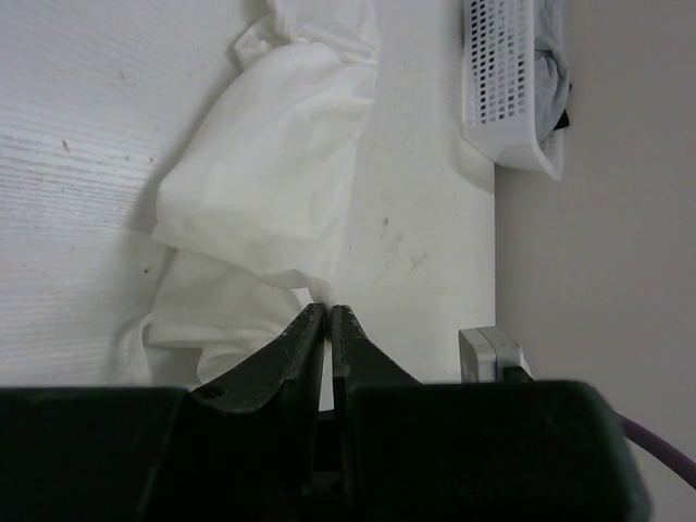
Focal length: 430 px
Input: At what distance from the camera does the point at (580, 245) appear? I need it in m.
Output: 0.720 metres.
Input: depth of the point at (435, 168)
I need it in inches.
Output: 21.5 inches.
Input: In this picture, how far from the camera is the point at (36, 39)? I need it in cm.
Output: 19.3 centimetres.
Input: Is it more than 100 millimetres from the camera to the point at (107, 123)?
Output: Yes.
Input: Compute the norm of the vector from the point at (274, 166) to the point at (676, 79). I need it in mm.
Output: 694 millimetres.
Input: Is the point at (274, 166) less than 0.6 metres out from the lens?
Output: Yes.
